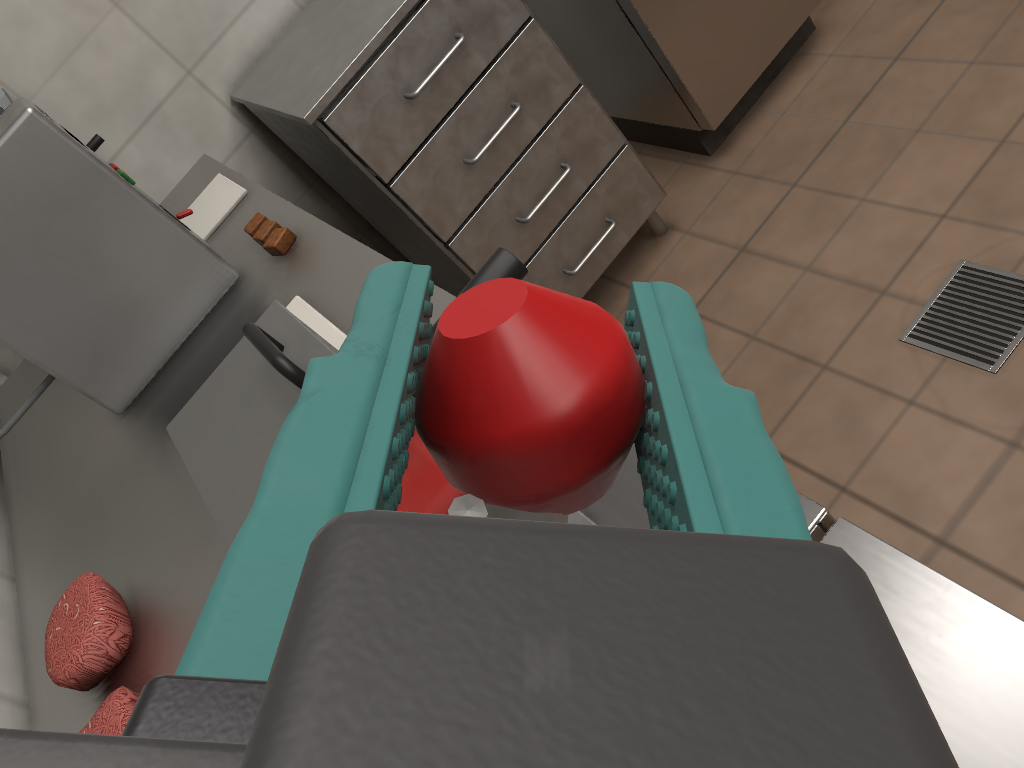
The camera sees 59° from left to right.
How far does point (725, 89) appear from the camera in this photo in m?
2.250

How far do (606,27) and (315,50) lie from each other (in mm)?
718

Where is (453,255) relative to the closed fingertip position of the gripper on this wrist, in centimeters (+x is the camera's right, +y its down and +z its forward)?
(-13.3, -27.2, 184.7)

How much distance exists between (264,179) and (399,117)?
2.071 feet

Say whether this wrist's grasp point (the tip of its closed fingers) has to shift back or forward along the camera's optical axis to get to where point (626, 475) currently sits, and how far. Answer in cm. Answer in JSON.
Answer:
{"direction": "forward", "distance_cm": 54.5}

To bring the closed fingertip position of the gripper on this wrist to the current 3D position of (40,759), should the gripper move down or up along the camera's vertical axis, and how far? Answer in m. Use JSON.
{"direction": "down", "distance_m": 0.038}

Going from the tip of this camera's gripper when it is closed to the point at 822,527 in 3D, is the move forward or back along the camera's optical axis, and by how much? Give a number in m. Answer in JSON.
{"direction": "forward", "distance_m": 0.428}

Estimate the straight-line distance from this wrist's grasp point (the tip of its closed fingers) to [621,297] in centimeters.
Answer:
216.6

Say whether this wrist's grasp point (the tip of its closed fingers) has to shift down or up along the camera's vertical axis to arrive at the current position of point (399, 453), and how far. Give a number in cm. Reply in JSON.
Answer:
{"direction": "down", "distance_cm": 2.2}

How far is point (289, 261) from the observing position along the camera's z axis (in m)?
1.377

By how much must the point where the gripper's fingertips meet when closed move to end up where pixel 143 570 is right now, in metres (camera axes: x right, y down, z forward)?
(-0.454, 0.241, 0.943)

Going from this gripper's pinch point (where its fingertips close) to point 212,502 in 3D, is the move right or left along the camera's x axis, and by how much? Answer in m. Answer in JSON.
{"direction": "left", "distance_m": 0.225}

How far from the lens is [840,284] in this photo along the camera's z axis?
188.9 centimetres

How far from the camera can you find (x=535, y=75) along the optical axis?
194.8 cm

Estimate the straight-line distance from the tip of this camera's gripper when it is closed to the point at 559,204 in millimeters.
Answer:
1964

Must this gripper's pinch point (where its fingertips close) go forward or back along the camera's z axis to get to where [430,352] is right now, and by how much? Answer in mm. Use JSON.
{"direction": "back", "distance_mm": 32}

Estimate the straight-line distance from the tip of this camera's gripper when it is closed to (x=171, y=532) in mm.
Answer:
1062

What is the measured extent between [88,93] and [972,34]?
2.011 metres

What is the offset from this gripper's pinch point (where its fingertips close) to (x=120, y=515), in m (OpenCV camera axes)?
(-0.538, 0.193, 1.071)

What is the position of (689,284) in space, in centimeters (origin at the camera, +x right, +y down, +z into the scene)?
(42.6, -23.9, 217.7)
